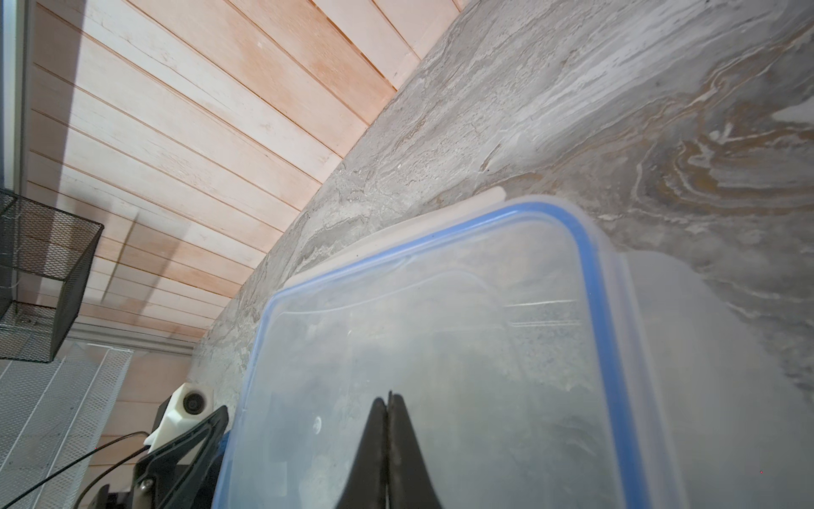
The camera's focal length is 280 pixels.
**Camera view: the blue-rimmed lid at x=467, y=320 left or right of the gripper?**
right

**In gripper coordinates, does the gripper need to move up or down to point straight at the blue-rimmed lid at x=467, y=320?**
down

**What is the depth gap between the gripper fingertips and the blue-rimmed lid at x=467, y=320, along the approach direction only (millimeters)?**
94mm

